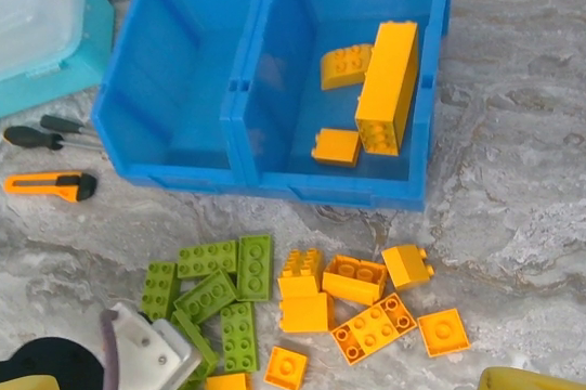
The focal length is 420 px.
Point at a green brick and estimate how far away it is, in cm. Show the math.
Position in the image: (255, 273)
Edges: (255, 236), (255, 300)
Apparent size = 300 - 236 = 64 px
True size ≈ 6.2 cm
Depth = focal length * true size / apparent size = 420 * 6.2 / 64 = 40.7 cm
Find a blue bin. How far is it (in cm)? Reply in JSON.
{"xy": [218, 56], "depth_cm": 51.3}
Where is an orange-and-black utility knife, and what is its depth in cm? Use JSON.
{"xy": [74, 186], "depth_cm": 51.8}
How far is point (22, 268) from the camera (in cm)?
52.8
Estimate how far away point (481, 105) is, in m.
0.389
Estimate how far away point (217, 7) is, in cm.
48.8
